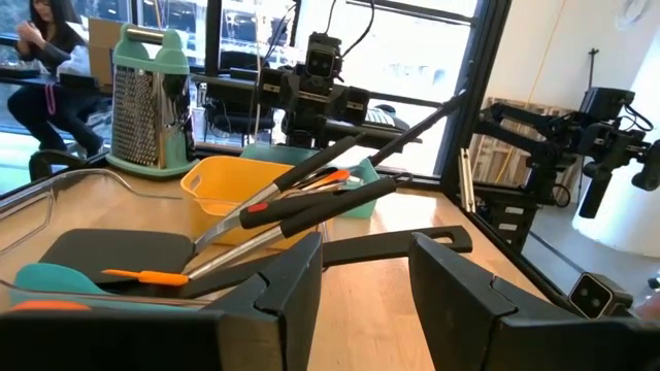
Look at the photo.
closest between point (255,302) and point (101,281)	Point (255,302)
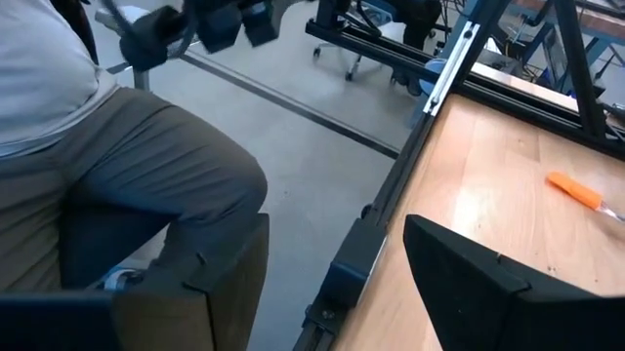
closest between point (398,255) and point (320,199)	Point (398,255)
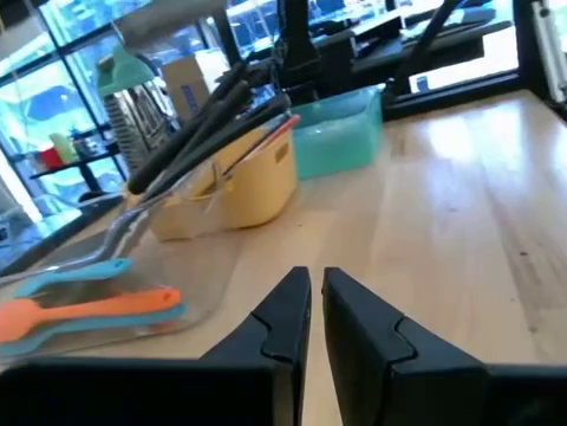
closest between point (488,168) and point (376,77)	Point (488,168)
